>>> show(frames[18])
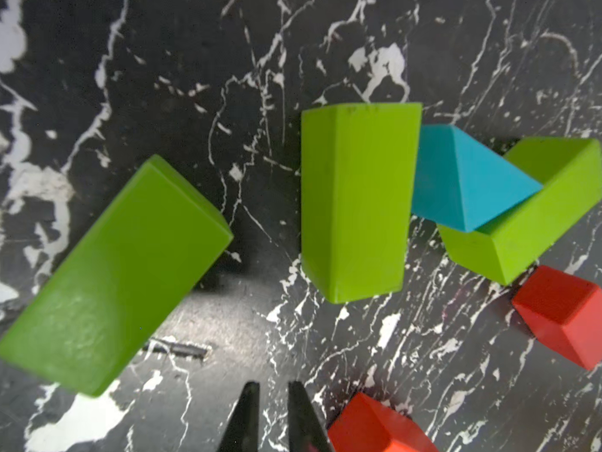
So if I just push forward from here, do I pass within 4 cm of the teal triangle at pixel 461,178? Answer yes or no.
no
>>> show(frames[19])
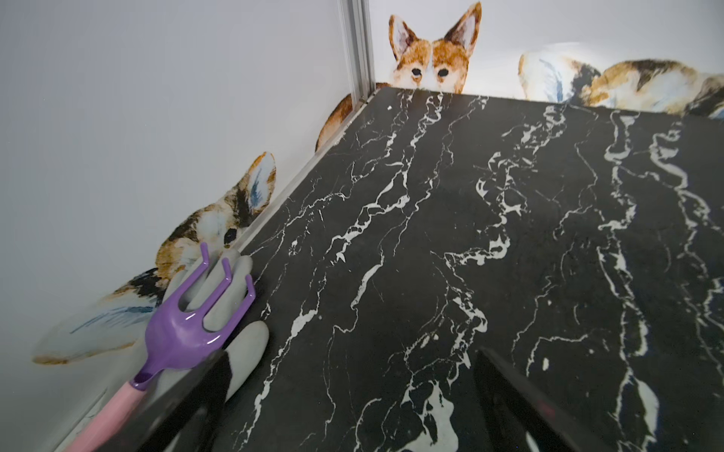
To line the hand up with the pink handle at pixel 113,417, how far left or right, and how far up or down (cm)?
Adjust 17.3 cm left and 11.0 cm down.
